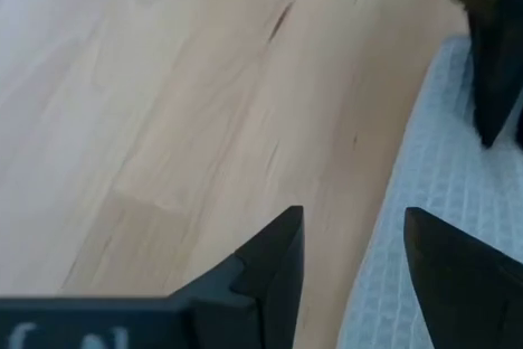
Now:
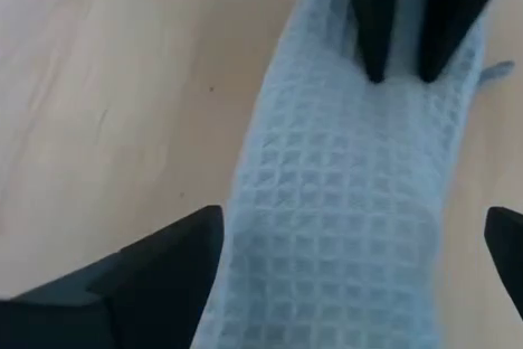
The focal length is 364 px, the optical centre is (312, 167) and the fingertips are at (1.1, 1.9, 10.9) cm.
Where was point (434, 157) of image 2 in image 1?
out of view
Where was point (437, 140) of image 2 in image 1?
out of view
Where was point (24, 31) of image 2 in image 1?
[224, 80]
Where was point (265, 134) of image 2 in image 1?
[404, 180]
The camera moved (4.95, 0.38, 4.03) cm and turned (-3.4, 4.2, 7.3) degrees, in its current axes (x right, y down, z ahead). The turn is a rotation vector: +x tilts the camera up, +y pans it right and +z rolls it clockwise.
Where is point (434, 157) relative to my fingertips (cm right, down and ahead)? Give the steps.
In image 1: out of view, so can't triangulate
Depth ≈ 15.5 cm
Right of the camera = (x - centre x) · depth / focal length = (434 - 312) · 15.5 / 364 = 5.2 cm
Down from the camera = (y - centre y) · depth / focal length = (157 - 167) · 15.5 / 364 = -0.4 cm
Offset = (right, down, depth) - fingertips = (5.2, -0.4, 15.5) - (1.1, 1.9, 10.9) = (4.1, -2.3, 4.6) cm
Would closing now pinch that exact spot? no
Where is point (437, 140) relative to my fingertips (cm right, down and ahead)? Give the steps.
In image 1: out of view, so can't triangulate
Depth ≈ 15.9 cm
Right of the camera = (x - centre x) · depth / focal length = (437 - 312) · 15.9 / 364 = 5.5 cm
Down from the camera = (y - centre y) · depth / focal length = (140 - 167) · 15.9 / 364 = -1.2 cm
Offset = (right, down, depth) - fingertips = (5.5, -1.2, 15.9) - (1.1, 1.9, 10.9) = (4.4, -3.1, 5.0) cm
Would closing now pinch that exact spot? no
